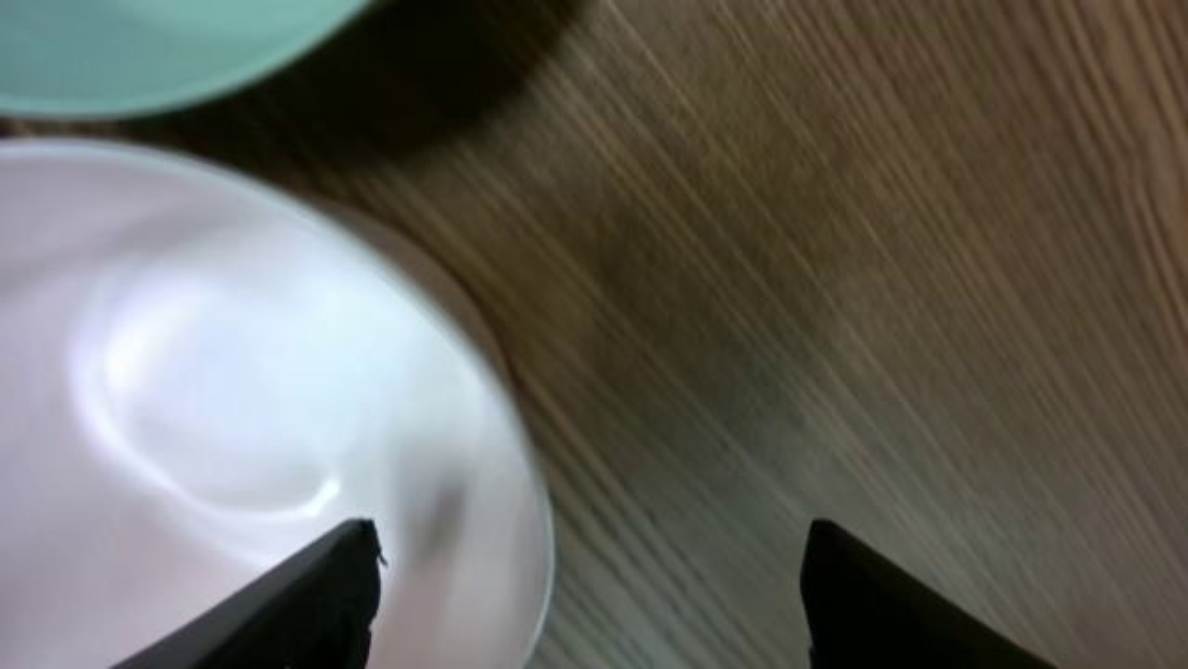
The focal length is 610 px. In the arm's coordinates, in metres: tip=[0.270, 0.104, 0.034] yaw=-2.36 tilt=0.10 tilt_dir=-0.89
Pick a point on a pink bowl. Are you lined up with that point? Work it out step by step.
Pink bowl: at (206, 389)
Where the gripper would land: (589, 410)
Offset right in the image ≈ -0.088 m
Offset up in the image ≈ 0.004 m
Image right, in the arm's axes = (cos(yaw), sin(yaw)) = (cos(-2.36), sin(-2.36)) = (-0.710, -0.704)
Image up, in the arm's axes = (-sin(yaw), cos(yaw)) = (0.704, -0.710)
Move = offset right × image right + offset up × image up = -0.088 × (-0.710, -0.704) + 0.004 × (0.704, -0.710) = (0.065, 0.059) m
Target = tip + move = (0.270, 0.104) + (0.065, 0.059) = (0.335, 0.163) m
Length of the move = √(0.065² + 0.059²) = 0.088 m
Lined up (within 0.02 m)? 0.088 ≥ 0.02, so no
